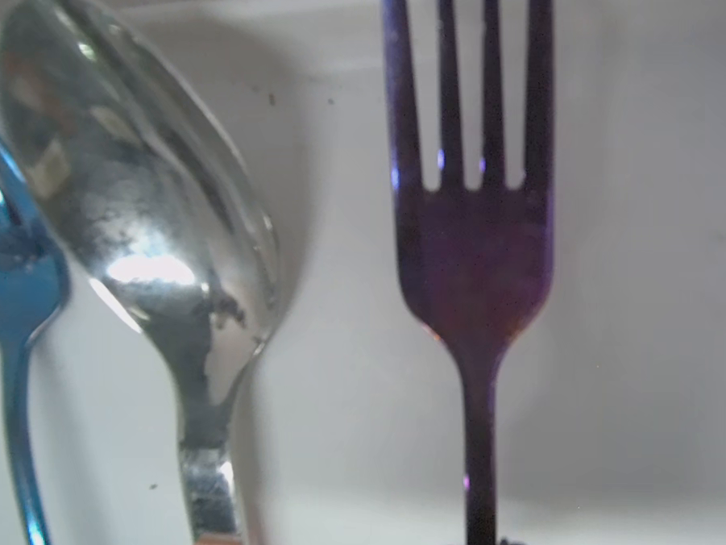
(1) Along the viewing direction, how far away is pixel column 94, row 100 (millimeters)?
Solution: Estimated at 92 millimeters.
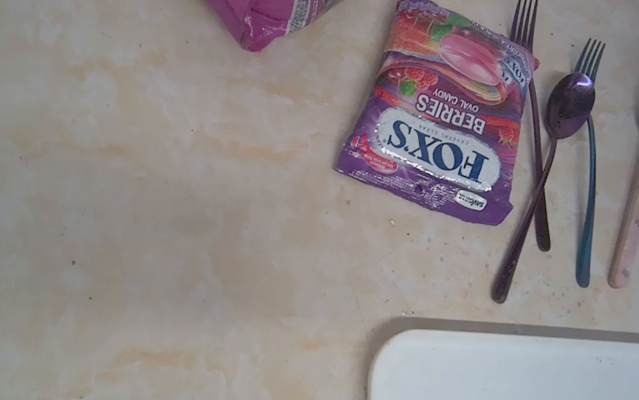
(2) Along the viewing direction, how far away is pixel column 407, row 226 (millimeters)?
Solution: Estimated at 298 millimeters.
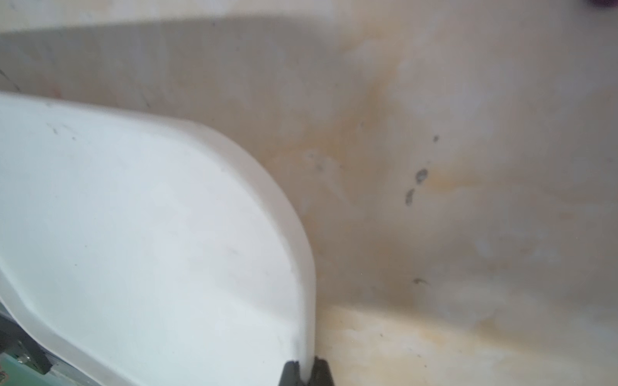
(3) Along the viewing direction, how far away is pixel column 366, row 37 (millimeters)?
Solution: Estimated at 67 millimeters.
